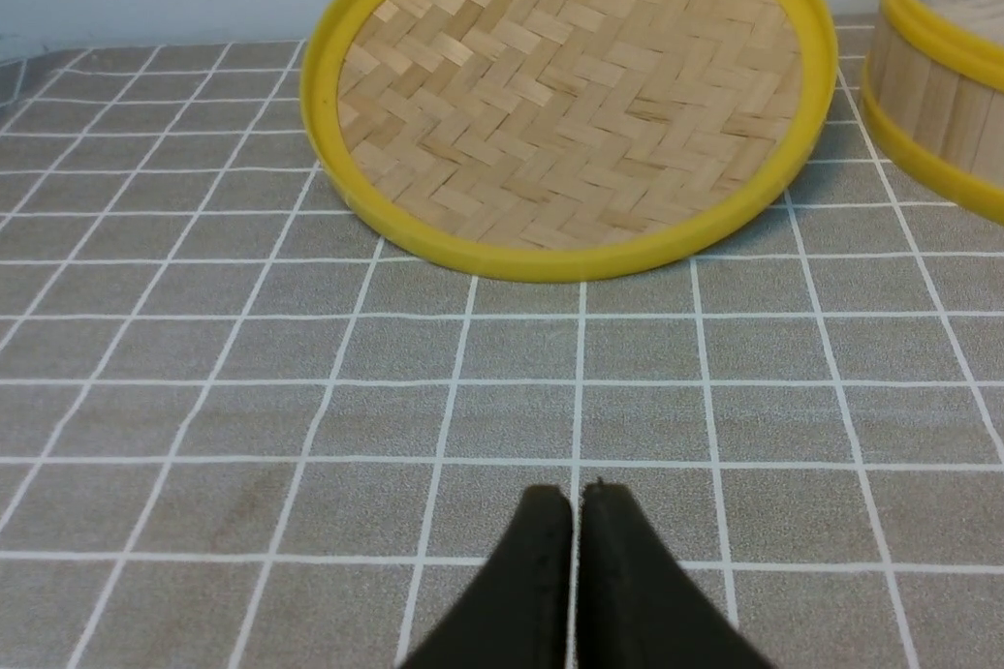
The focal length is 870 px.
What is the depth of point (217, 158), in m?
0.428
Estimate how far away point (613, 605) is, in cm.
8.5
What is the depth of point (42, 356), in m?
0.323
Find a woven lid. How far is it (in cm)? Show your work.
Location: (570, 116)
Edges: (305, 127), (822, 127)
Size in pixels = 822 - 305 = 517 px
Actual size ≈ 22.6 cm
Distance = focal length * actual size / size in pixels = 870 * 22.6 / 517 = 38.0 cm
